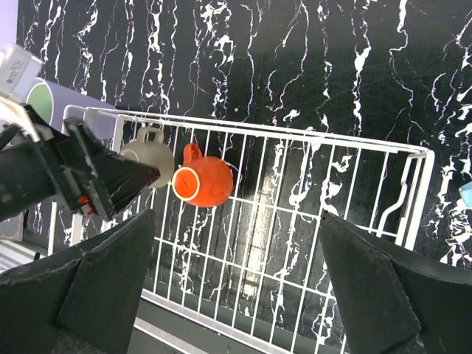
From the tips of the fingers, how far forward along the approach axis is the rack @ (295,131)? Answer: About 20.0 cm, forward only.
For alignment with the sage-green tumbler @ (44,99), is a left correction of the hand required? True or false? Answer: true
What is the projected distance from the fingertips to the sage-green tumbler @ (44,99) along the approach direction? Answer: That'd be 28.5 cm.
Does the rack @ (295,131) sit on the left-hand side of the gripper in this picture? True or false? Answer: false
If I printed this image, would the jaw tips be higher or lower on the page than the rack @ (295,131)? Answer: The jaw tips are lower in the image.
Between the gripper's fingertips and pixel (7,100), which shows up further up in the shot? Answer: In the shot, pixel (7,100) appears further up.
